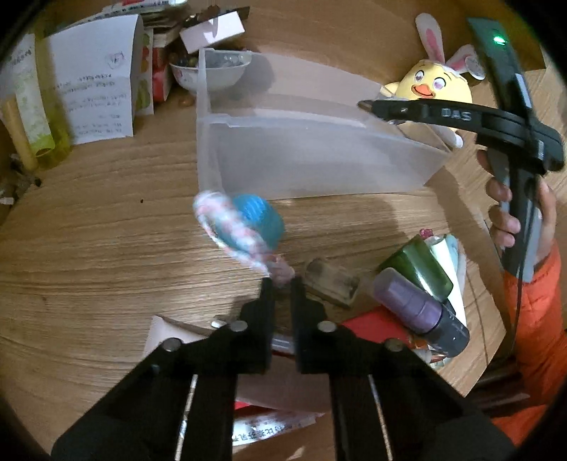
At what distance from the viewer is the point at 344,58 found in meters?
0.287

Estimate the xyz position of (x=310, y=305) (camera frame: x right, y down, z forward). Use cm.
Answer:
(1.2, 3.4, 9.5)

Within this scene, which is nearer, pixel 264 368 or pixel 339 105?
pixel 264 368

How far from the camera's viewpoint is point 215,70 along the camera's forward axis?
0.183 metres

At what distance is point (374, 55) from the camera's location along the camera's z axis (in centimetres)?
28.1

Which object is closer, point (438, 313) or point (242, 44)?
point (438, 313)

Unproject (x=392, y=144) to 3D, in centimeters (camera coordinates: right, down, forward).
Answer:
(8.2, -6.4, 14.2)

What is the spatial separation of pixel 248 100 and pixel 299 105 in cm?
7.0

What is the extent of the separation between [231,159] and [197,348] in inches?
3.77

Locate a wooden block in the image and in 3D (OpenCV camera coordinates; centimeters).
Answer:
(331, 282), at (3.1, 3.4, 13.6)

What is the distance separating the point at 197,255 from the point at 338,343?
0.336 feet

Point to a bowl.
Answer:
(209, 71)

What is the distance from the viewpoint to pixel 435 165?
19.1cm

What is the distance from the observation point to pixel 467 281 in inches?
7.41

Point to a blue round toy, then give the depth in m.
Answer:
(259,220), 0.112 m

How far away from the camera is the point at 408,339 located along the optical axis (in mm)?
106

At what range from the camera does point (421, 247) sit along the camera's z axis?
0.440 ft

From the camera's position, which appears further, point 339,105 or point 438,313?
point 339,105

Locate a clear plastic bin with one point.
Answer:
(319,160)

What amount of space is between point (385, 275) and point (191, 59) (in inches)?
11.21

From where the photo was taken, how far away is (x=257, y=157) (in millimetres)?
121
